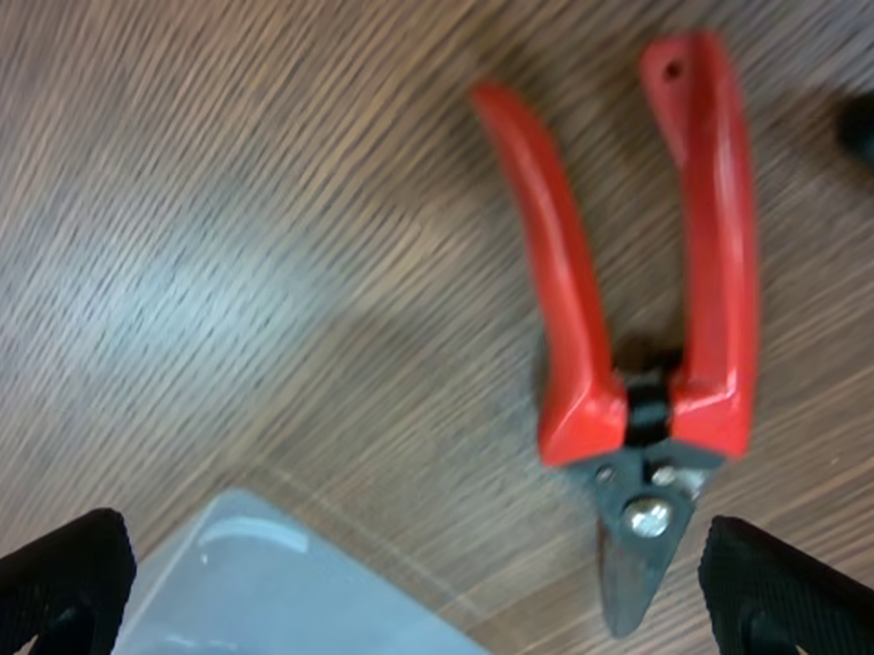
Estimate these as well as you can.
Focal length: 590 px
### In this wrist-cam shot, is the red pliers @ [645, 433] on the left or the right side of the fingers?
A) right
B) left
A

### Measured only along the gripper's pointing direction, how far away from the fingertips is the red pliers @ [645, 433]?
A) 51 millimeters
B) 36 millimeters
A

